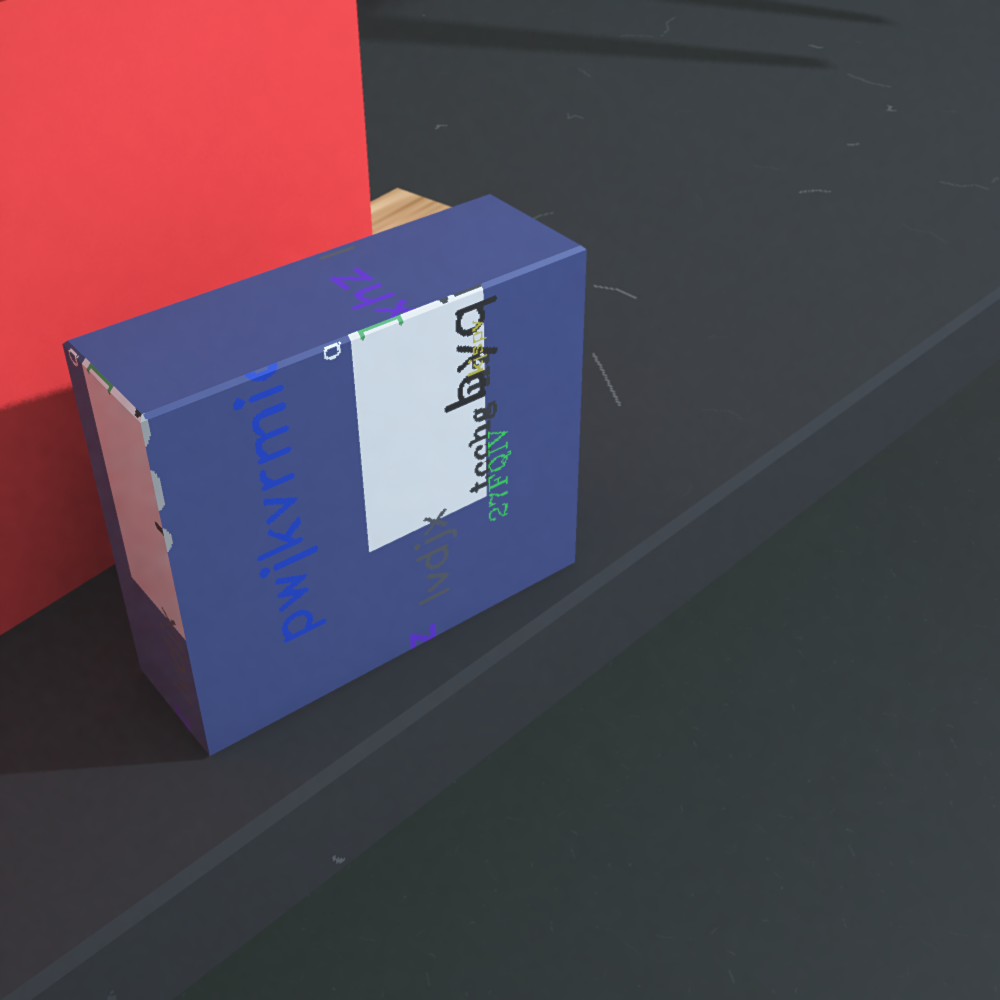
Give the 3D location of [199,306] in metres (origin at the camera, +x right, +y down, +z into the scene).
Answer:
(-0.052, -0.033, 0.232)

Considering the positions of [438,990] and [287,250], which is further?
[438,990]

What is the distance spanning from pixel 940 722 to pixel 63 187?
1.126m

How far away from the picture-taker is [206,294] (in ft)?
0.772

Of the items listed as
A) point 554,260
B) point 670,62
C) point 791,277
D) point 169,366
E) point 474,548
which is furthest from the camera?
point 670,62

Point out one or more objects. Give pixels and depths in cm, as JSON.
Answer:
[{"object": "box", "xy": [337, 457], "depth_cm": 23.6}]

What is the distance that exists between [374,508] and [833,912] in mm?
934

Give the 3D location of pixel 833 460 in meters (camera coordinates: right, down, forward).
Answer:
(0.088, -0.010, 0.356)

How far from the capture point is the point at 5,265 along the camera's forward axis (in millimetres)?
246

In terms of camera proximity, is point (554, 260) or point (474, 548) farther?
point (474, 548)

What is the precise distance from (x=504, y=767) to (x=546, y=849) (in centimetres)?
9.5

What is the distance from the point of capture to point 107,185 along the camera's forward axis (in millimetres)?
257

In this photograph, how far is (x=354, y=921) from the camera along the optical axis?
1070mm

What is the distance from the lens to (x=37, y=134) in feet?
0.790

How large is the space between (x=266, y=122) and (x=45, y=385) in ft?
0.234

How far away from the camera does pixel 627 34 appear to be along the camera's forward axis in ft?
1.840

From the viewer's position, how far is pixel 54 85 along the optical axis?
0.786ft

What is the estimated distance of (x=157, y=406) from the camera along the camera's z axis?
208mm
